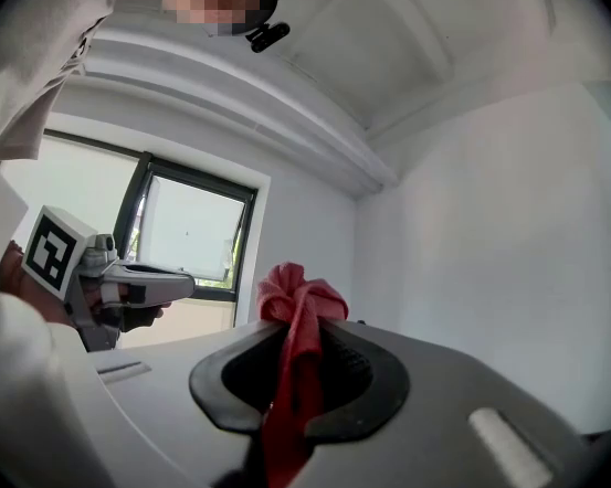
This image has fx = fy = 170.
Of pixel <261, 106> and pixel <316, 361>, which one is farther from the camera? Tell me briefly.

I'd go with pixel <261, 106>.

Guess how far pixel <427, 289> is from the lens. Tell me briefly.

Somewhere near 1049 mm.

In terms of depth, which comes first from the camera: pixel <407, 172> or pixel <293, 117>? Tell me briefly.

Pixel <293, 117> is in front.

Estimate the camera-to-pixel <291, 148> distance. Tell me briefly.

Its depth is about 1069 mm.

